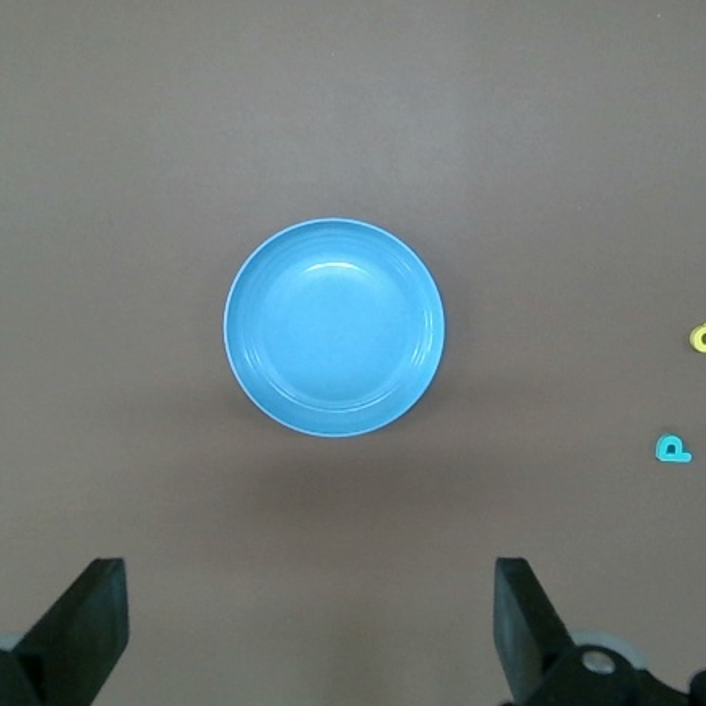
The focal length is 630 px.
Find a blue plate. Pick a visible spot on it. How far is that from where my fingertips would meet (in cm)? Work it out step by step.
Where the fingertips would meet: at (312, 572), depth ≈ 16.4 cm
Blue plate: at (334, 311), depth ≈ 57.4 cm
Ahead = object depth - fingertip depth = 57.4 - 16.4 = 41.0 cm
Right of the fingertips ≈ -0.5 cm
Down from the fingertips ≈ -8.4 cm
Straight-line distance = √(ahead² + right² + down²) = √(41.0² + (-0.5)² + (-8.4)²) = 41.9 cm
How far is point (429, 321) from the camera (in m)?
0.56
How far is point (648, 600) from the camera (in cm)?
61.8
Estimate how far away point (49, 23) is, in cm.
54.7
